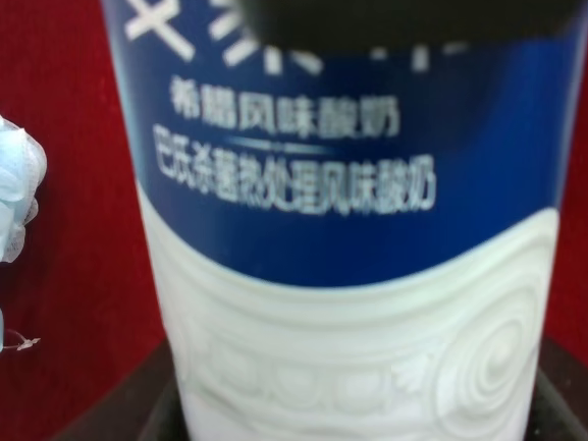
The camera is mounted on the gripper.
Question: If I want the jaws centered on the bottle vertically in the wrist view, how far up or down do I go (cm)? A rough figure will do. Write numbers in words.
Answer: Up by five centimetres.

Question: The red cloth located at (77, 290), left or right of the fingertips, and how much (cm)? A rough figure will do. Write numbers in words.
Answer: Left by fifteen centimetres.

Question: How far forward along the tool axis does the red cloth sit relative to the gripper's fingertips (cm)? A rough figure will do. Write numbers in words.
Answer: Twenty-three centimetres.

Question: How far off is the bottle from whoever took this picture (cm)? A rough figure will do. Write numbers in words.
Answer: Six centimetres.

